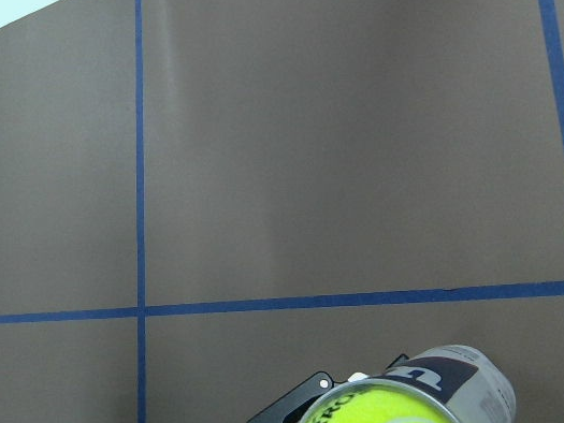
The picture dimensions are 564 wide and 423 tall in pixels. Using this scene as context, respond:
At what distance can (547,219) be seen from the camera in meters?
0.359

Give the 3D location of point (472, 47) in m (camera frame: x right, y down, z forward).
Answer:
(0.151, -0.130, 0.401)

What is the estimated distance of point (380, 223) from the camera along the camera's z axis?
41.2 cm

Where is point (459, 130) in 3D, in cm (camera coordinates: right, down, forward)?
(14.0, -6.4, 39.6)

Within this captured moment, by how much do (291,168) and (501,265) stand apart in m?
0.194

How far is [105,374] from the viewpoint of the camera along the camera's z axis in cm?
51.7

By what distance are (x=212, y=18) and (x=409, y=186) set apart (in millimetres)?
278

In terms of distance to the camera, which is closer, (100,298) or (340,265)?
(340,265)

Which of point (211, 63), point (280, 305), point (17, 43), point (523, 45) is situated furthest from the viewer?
point (17, 43)

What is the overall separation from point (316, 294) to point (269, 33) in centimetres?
25.6

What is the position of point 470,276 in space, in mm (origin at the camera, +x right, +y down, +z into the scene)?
(142, 49, 376)

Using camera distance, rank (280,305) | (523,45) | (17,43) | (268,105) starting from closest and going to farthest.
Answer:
(523,45)
(280,305)
(268,105)
(17,43)

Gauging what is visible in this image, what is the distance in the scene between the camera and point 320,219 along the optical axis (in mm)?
436

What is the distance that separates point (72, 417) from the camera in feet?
1.734

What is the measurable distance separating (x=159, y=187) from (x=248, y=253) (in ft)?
0.431

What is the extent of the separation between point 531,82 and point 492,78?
0.090 feet

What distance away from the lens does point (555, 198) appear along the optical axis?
1.178 feet

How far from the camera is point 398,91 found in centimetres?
42.2

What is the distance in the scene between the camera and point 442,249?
38.8cm

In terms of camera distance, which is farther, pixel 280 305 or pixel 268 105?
pixel 268 105

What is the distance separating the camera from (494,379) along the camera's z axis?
277 millimetres

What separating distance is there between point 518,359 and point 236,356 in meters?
0.234

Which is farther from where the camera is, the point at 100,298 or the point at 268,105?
the point at 100,298
